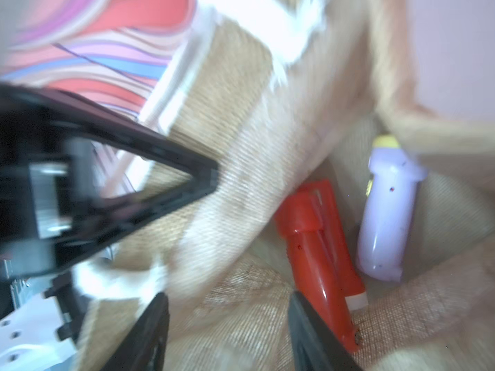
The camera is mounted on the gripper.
Straight-line range from the fingertips to the lilac flashlight seen at (385, 217): 18.5 cm.
Straight-line range from the fingertips to the red flashlight seen at (320, 253): 13.5 cm.
